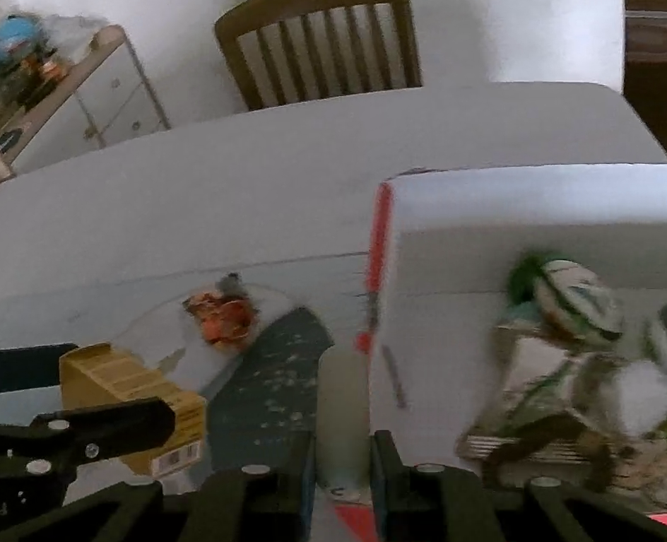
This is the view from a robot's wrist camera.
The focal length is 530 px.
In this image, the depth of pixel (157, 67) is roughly 52.3 in.
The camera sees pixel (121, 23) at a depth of 48.5 in.
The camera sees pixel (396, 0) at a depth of 40.4 in.
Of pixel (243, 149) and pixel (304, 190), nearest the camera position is pixel (304, 190).
